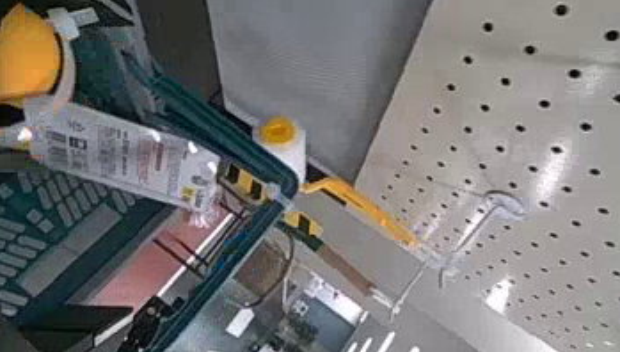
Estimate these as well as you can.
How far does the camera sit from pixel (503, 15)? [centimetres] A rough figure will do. around 23 centimetres
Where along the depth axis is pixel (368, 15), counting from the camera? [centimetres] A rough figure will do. around 32 centimetres
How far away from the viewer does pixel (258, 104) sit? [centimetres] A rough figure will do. around 56 centimetres
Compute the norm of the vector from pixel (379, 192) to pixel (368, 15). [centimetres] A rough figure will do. around 21 centimetres
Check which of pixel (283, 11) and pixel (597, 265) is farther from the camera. pixel (283, 11)
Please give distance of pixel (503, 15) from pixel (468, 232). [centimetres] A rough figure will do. around 25 centimetres
